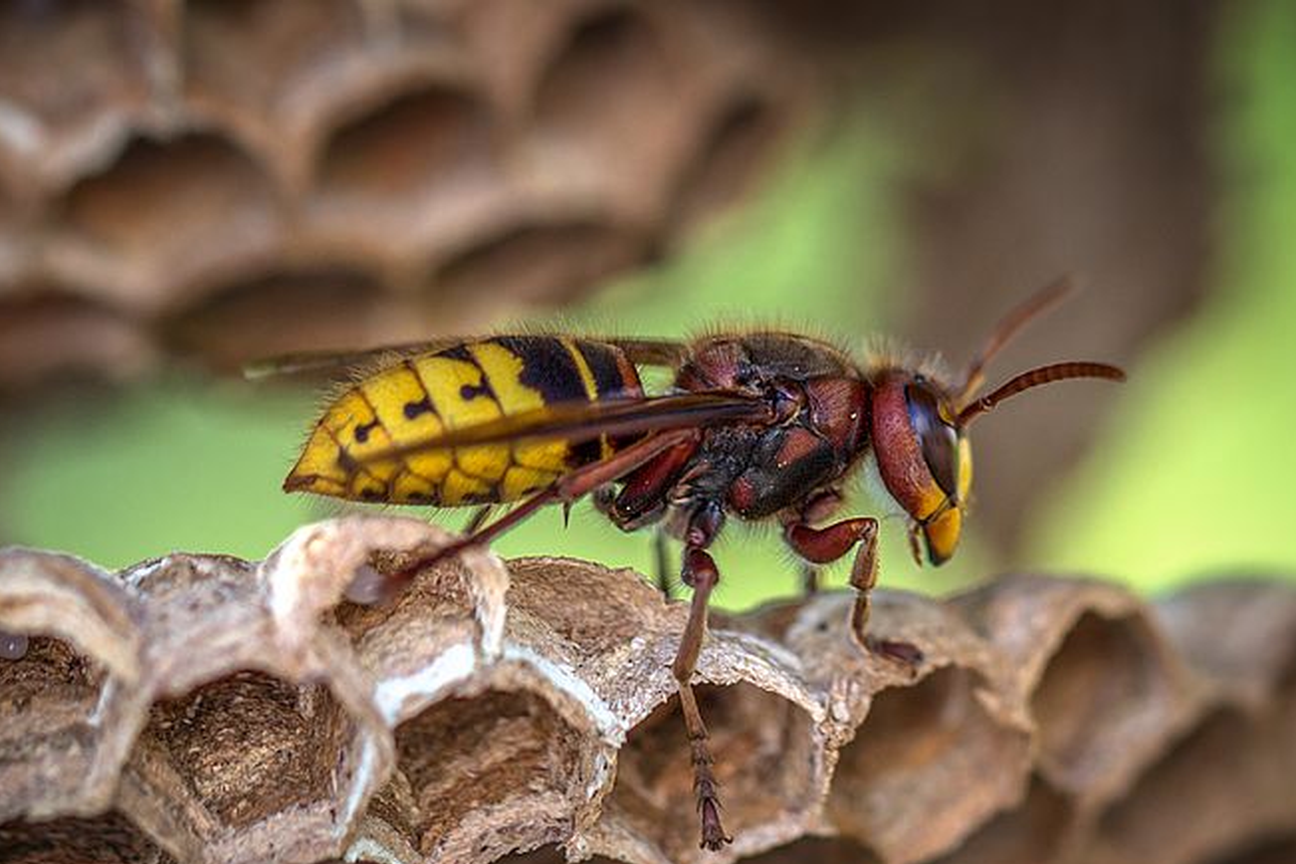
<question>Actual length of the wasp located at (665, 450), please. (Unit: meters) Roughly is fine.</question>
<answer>0.03</answer>
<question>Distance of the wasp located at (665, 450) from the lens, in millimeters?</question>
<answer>92</answer>
